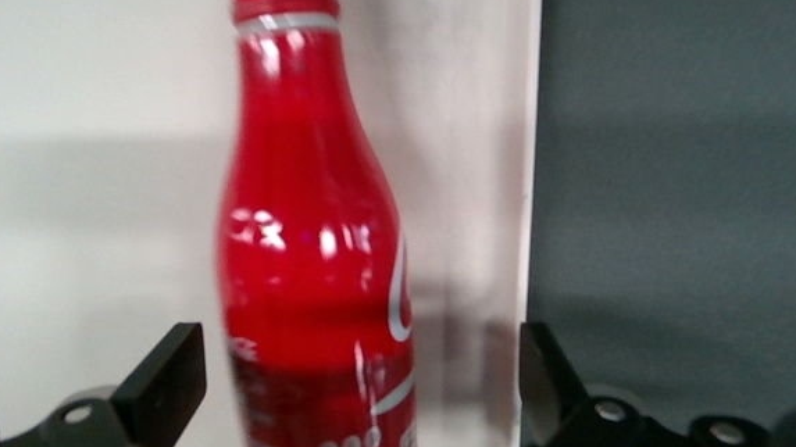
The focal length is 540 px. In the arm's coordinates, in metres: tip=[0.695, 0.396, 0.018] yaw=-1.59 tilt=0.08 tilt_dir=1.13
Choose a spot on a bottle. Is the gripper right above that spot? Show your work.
Bottle: pixel (314, 233)
Where the gripper would land: (356, 333)
Offset right in the picture ~ -0.007 m
Offset up in the picture ~ 0.035 m
Picture right, in the arm's axes = (cos(yaw), sin(yaw)) = (cos(-1.59), sin(-1.59)) = (-0.019, -1.000)
Picture up, in the arm's axes = (-sin(yaw), cos(yaw)) = (1.000, -0.019)
Move = offset right * picture right + offset up * picture up = -0.007 * (-0.019, -1.000) + 0.035 * (1.000, -0.019) = (0.035, 0.006) m
New position = tip + move = (0.695, 0.396) + (0.035, 0.006) = (0.730, 0.402) m
Distance to move = sqrt(0.035**2 + 0.006**2) = 0.036 m
Lined up (within 0.02 m)? 0.036 >= 0.02, so no
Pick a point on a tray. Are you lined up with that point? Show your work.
Tray: pixel (78, 24)
Where the gripper would land: (356, 333)
Offset right in the picture ~ -0.105 m
Offset up in the picture ~ 0.098 m
Picture right, in the arm's axes = (cos(yaw), sin(yaw)) = (cos(-1.59), sin(-1.59)) = (-0.019, -1.000)
Picture up, in the arm's axes = (-sin(yaw), cos(yaw)) = (1.000, -0.019)
Move = offset right * picture right + offset up * picture up = -0.105 * (-0.019, -1.000) + 0.098 * (1.000, -0.019) = (0.100, 0.103) m
New position = tip + move = (0.695, 0.396) + (0.100, 0.103) = (0.795, 0.499) m
Distance to move = sqrt(0.100**2 + 0.103**2) = 0.144 m
Lined up (within 0.02 m)? 0.144 >= 0.02, so no
